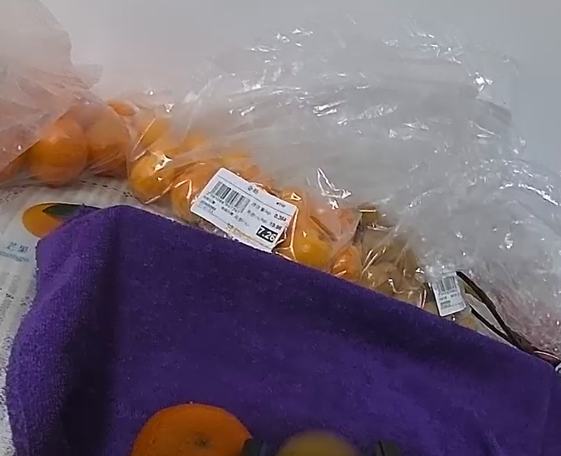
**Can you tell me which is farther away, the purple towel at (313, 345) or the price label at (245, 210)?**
It would be the price label.

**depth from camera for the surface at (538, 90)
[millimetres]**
The depth is 358mm.

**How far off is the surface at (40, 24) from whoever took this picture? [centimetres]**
Roughly 18.0cm from the viewpoint.

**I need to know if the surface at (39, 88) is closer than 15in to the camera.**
yep

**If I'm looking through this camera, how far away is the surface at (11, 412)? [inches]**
Its depth is about 3.6in.

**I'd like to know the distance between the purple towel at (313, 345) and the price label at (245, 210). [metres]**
They're about 0.097m apart.

